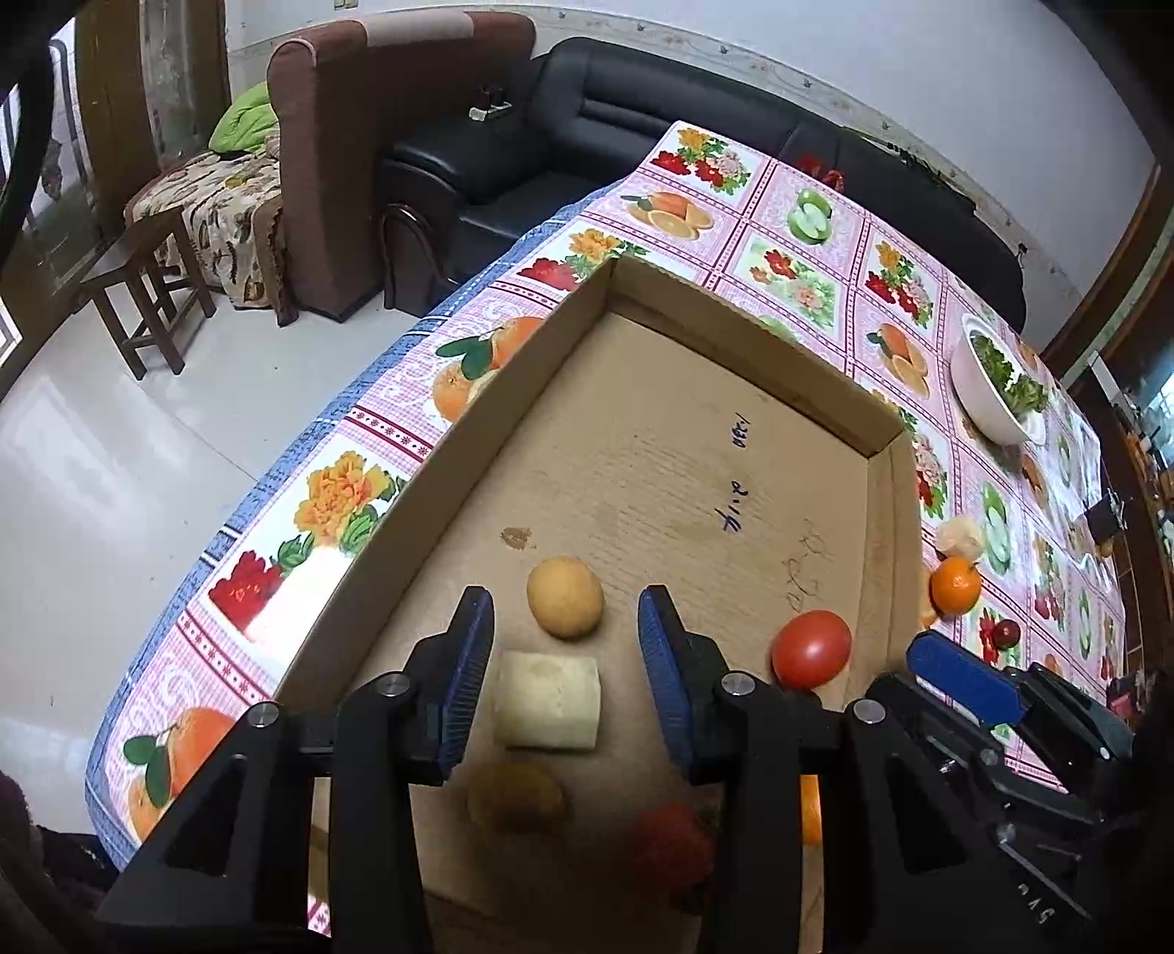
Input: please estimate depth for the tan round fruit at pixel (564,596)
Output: 14.6 centimetres.
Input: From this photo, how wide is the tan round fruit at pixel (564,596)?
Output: 2.6 centimetres.
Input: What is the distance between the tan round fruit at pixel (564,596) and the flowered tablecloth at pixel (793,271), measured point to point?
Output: 36.3 centimetres.
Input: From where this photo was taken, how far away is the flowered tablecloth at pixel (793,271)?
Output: 33.9 centimetres.
